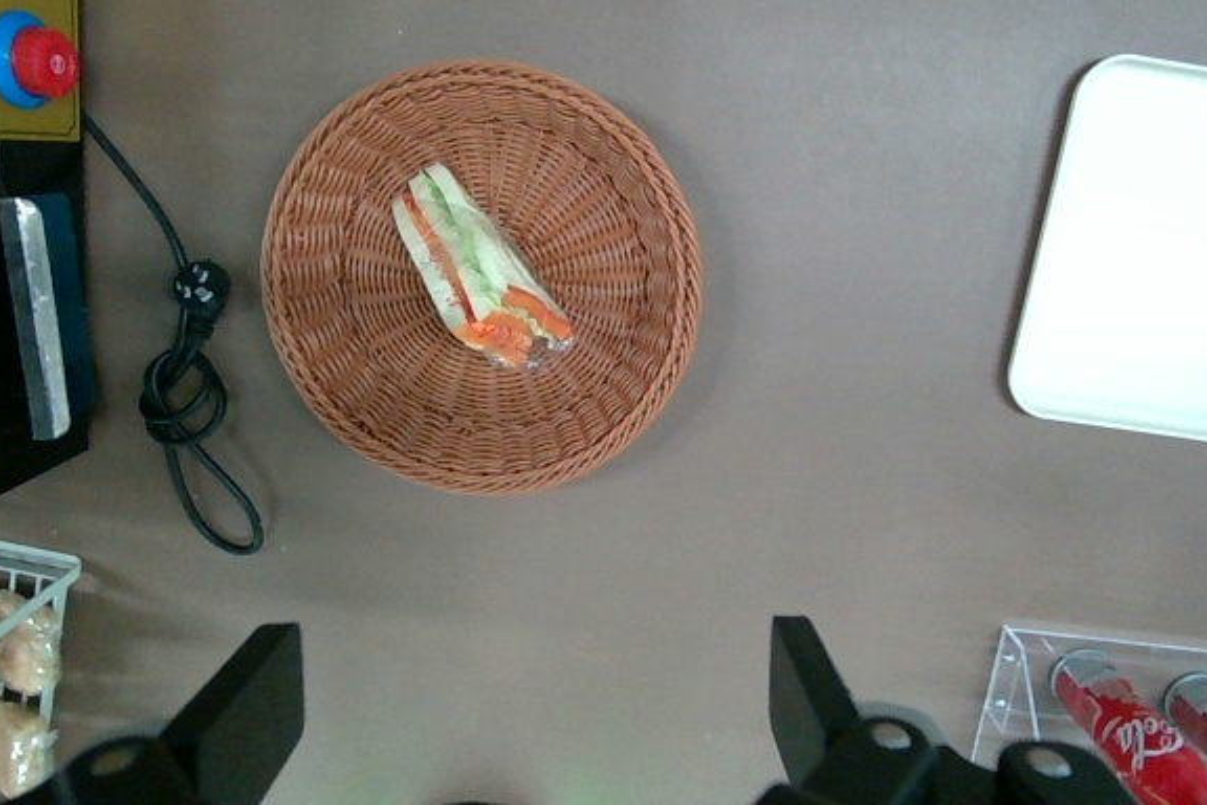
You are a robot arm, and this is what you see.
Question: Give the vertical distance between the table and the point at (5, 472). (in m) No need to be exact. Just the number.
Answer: 0.10

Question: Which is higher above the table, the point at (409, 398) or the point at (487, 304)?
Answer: point at (487, 304)

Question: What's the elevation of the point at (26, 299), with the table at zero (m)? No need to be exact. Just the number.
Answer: 0.11

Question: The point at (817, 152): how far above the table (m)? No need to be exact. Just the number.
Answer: 0.00

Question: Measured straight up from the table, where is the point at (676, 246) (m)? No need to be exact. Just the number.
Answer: 0.06

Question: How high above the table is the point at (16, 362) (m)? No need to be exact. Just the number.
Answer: 0.10

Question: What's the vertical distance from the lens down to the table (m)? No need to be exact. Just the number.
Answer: 0.59

